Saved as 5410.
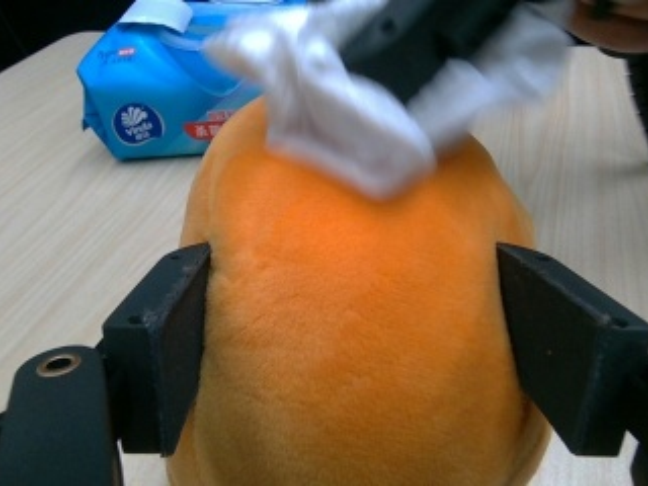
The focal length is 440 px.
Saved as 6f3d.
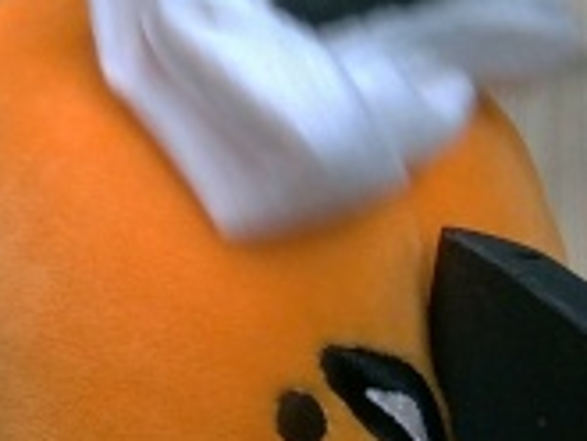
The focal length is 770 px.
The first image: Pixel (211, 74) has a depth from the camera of 26.8 centimeters.
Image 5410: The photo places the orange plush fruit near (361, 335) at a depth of 7.5 centimeters.
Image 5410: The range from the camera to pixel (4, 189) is 30.7 centimeters.
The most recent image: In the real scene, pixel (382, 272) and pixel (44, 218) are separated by 3.7 centimeters, point to point.
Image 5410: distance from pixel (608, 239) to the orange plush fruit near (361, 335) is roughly 20.1 centimeters
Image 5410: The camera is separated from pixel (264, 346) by 7.6 centimeters.
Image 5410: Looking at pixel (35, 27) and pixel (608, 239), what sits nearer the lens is pixel (608, 239).
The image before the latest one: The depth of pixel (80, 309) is 22.2 centimeters.
